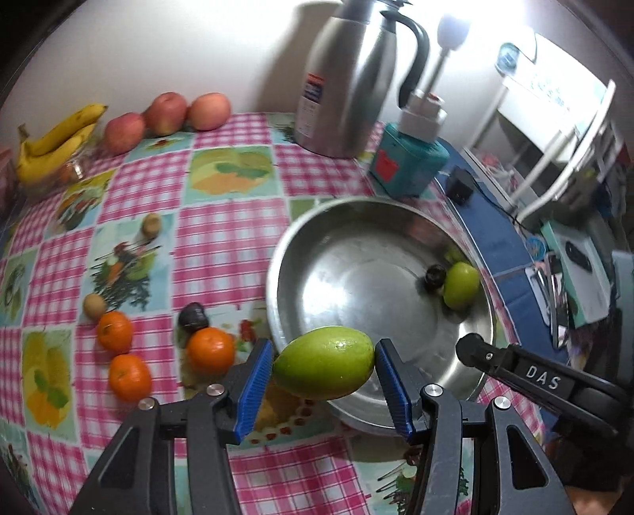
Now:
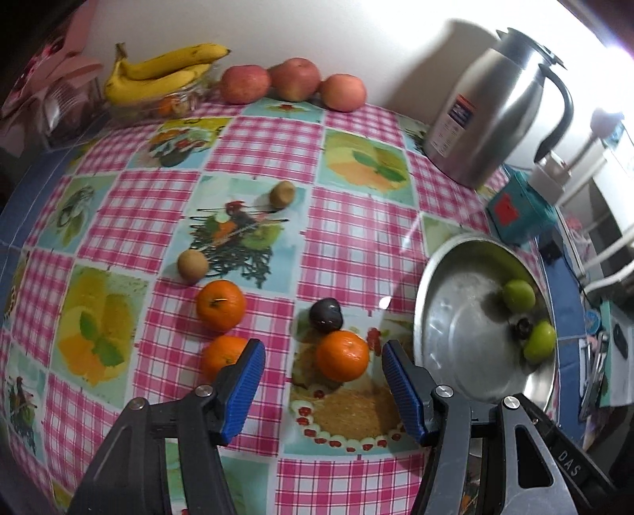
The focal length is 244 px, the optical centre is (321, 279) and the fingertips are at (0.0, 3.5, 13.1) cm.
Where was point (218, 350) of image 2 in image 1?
[114, 372]
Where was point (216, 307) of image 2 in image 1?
[107, 334]
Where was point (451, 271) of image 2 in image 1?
[321, 242]
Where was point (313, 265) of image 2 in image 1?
[183, 278]
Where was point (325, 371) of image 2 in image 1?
[196, 368]
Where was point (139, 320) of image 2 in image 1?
[71, 363]
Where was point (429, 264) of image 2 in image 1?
[280, 244]
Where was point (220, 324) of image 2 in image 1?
[114, 348]
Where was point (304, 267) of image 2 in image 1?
[176, 283]
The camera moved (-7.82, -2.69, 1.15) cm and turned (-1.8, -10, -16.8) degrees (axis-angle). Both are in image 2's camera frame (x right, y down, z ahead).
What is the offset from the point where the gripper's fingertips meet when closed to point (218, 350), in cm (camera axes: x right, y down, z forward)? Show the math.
Same point in image 1: (114, 372)
Lens distortion: too large to triangulate
Depth ≈ 13.7 cm
Right of the camera ≈ -6.3 cm
Down from the camera ≈ 4.4 cm
Offset = (right, down, depth) - fingertips = (-6.3, 4.4, 13.7) - (0.0, 3.5, 13.1) = (-6.3, 0.9, 0.6) cm
Between the fingers? no
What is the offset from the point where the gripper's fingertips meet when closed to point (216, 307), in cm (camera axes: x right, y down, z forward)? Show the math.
Same point in image 1: (107, 334)
Lens distortion: too large to triangulate
Depth ≈ 14.9 cm
Right of the camera ≈ -6.9 cm
Down from the camera ≈ 1.9 cm
Offset = (right, down, depth) - fingertips = (-6.9, 1.9, 14.9) - (0.0, 3.5, 13.1) = (-6.9, -1.6, 1.8) cm
Between the fingers? no
